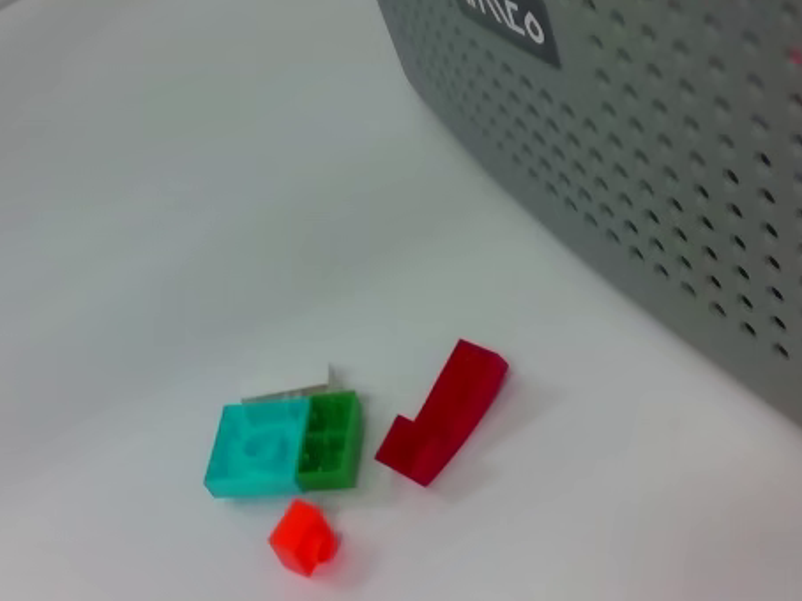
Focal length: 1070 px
Prompt: How wide must the gripper open to fit around one of the blocks in mm?
Response: 34 millimeters

Prompt: How long is one of the blocks in reality in mm?
Response: 50 millimeters

Prompt: Quick one: depth of the blocks in mm?
Response: 340 millimeters

